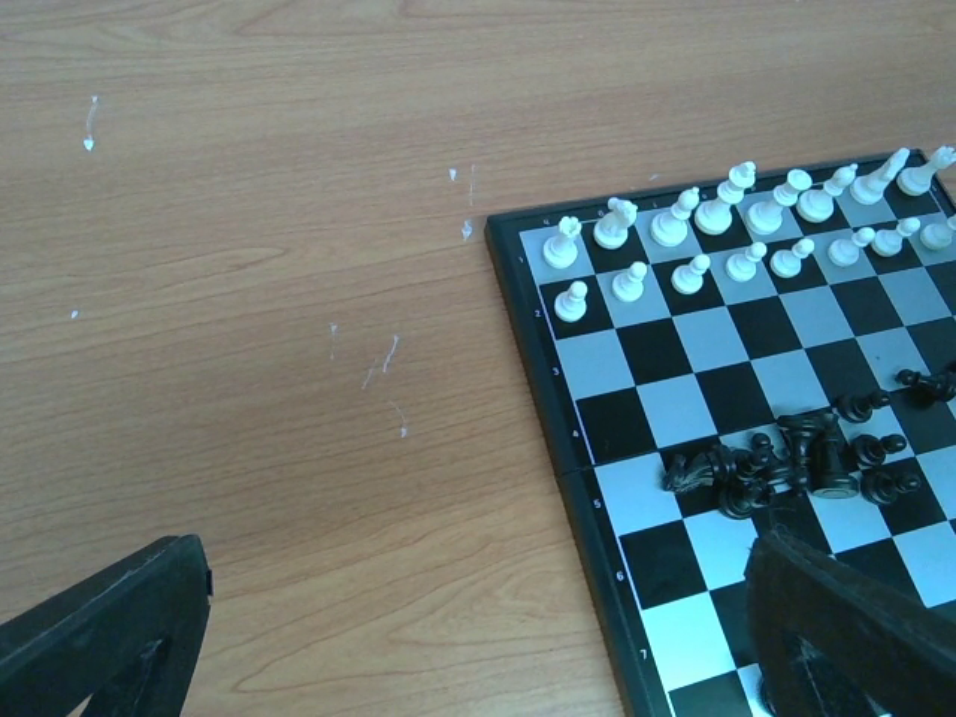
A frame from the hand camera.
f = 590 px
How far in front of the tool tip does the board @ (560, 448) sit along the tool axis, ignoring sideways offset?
15.6 cm
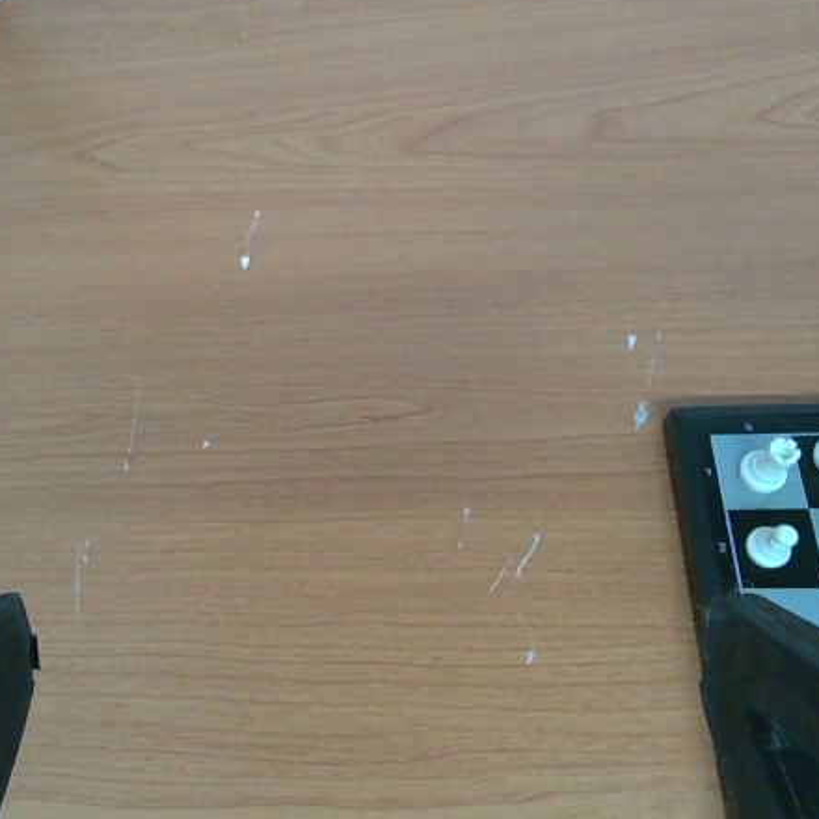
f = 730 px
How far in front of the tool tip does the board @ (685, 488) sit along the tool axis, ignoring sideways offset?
18.3 cm
